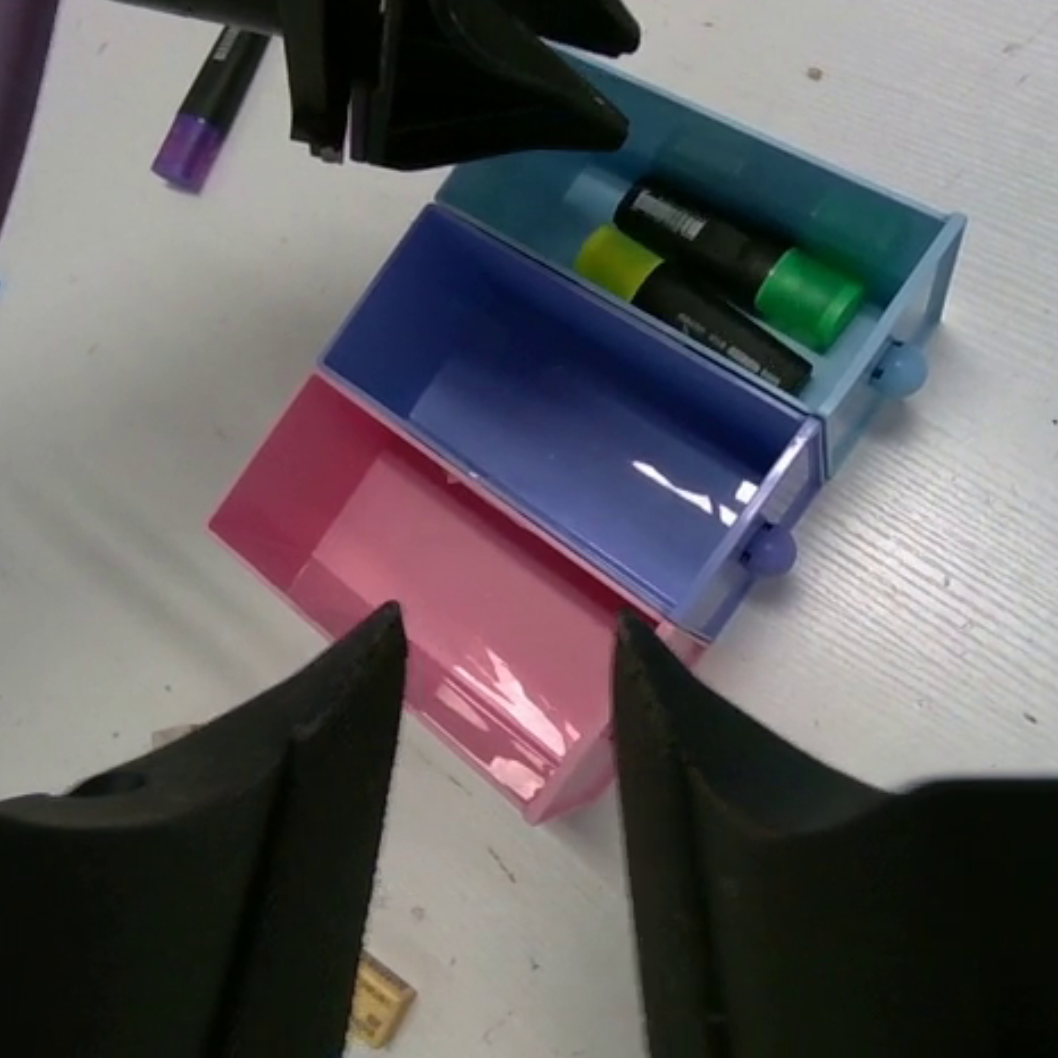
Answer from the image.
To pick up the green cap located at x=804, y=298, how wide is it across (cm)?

3.5 cm.

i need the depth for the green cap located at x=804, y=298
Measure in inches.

13.0 in.

